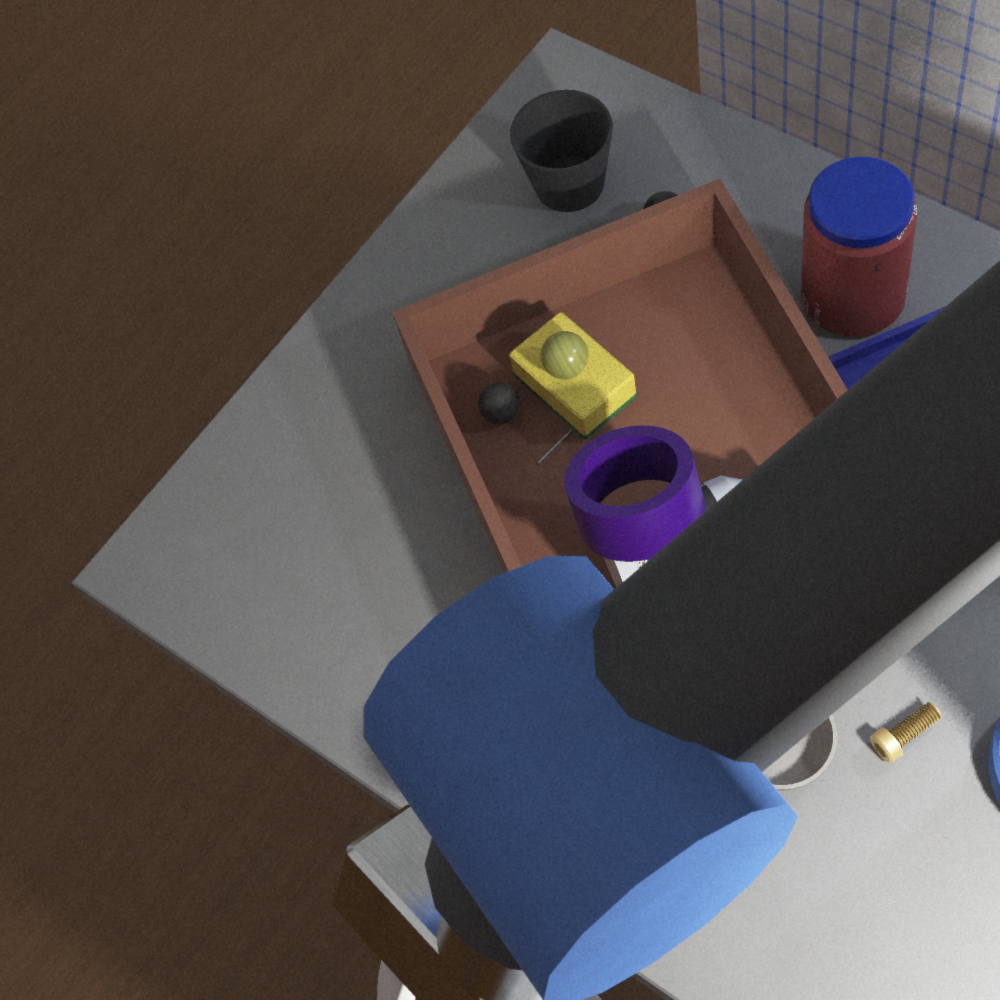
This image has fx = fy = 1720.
Camera-to-jar @ (857, 246) range?
1: 0.5 meters
2: 1.3 meters
3: 0.8 meters
Answer: 2
Guess how far the sponge @ (580, 392) is from the lens.
1: 8.8 meters
2: 1.4 meters
3: 4.8 meters
4: 2.6 meters
Answer: 2
Find the depth of pixel (674, 378).
1: 0.7 meters
2: 1.5 meters
3: 1.0 meters
Answer: 2
Give me the direct distance from the bolt @ (904, 732) to the ball @ (564, 355).
1: 0.2 meters
2: 0.4 meters
Answer: 2
